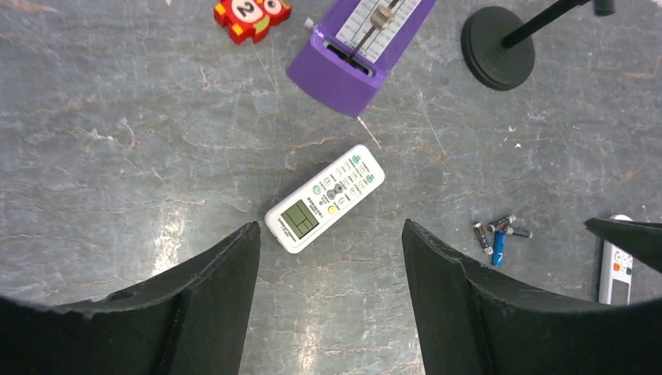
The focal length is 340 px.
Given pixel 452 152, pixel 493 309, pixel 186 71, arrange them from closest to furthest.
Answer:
1. pixel 493 309
2. pixel 186 71
3. pixel 452 152

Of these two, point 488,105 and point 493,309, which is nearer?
point 493,309

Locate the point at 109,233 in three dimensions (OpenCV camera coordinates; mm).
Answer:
(-199, 41, 292)

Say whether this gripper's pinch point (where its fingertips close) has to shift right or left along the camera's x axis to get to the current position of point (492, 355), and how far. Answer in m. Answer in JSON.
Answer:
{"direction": "right", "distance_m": 0.034}

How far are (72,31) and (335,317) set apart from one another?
1.200 feet

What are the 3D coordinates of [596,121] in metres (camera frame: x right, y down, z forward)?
(0.403, -0.102, 0.515)

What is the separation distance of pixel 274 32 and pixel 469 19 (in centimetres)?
26.1

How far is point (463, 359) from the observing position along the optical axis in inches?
3.26

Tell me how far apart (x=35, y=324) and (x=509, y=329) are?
72 millimetres

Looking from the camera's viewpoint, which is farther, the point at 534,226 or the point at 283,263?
the point at 534,226

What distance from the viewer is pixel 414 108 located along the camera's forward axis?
407 mm

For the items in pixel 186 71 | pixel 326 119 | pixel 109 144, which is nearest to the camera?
pixel 109 144

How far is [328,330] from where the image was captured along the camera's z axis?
34.6cm

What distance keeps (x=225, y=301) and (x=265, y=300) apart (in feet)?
0.799

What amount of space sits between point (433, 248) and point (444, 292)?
1.9 cm

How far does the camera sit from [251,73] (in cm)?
34.7

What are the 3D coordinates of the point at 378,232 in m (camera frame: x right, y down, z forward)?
(0.047, 0.050, 0.375)

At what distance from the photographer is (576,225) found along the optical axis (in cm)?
47.8

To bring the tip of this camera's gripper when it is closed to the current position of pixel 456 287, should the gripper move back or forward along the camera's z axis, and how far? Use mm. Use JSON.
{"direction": "back", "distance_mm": 62}

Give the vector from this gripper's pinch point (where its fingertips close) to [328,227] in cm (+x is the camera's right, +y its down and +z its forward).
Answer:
(-0.6, 2.3, 20.8)

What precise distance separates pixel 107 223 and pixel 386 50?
28.8 centimetres

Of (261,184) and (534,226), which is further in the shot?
(534,226)

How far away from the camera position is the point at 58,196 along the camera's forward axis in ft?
0.928

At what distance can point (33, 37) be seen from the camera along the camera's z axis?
0.288m

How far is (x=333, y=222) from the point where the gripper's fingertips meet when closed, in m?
0.189

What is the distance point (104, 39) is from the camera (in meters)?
0.306

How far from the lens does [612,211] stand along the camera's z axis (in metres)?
0.505
